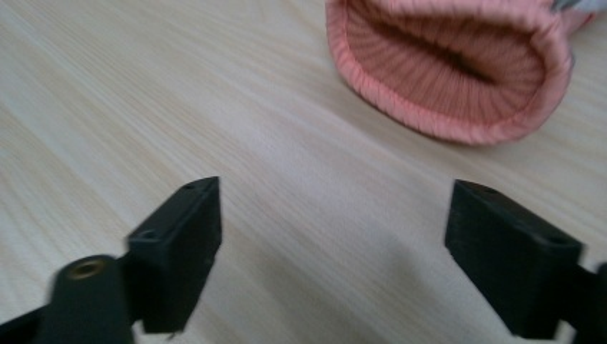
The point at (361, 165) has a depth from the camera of 5.5 inches.
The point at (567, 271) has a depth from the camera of 2.4 inches.
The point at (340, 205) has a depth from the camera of 5.2 inches.
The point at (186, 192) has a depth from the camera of 3.2 inches.
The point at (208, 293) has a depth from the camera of 4.6 inches.
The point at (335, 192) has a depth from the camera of 5.3 inches.
